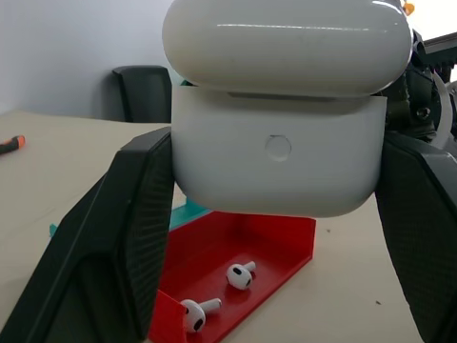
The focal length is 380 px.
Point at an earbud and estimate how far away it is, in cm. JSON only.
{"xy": [238, 272], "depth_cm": 28.1}
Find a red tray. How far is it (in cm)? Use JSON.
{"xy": [219, 239], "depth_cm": 34.3}
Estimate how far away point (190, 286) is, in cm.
28.6
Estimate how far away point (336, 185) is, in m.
0.085
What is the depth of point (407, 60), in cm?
7.6
